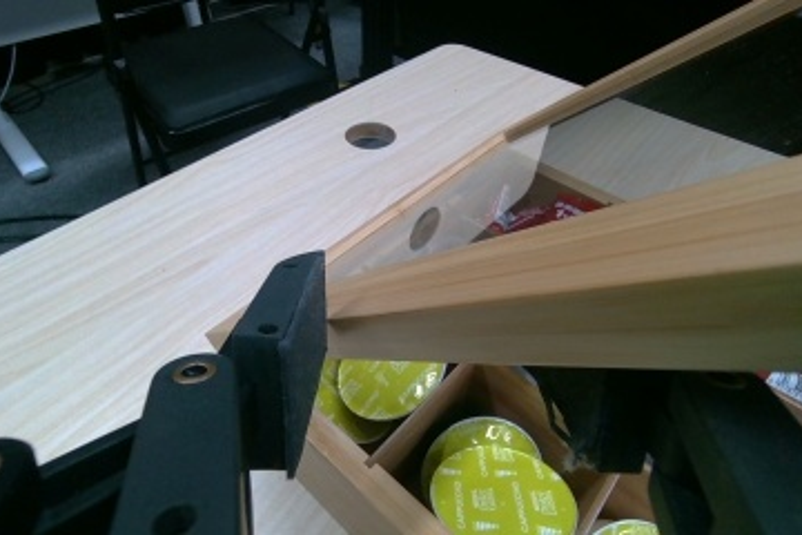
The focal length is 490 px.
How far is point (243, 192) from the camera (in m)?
0.410
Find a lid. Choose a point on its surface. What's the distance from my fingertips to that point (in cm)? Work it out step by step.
Where the fingertips would meet: pixel (428, 299), depth ≈ 11.4 cm
Lid: pixel (500, 493), depth ≈ 18.2 cm
Forward = object depth - fingertip depth = 18.2 - 11.4 = 6.8 cm
Right of the fingertips ≈ 3.3 cm
Down from the fingertips ≈ 7.8 cm
Distance = √(forward² + right² + down²) = √(6.8² + 3.3² + 7.8²) = 10.9 cm
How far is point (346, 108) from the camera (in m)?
0.514
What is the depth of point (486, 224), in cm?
29.0
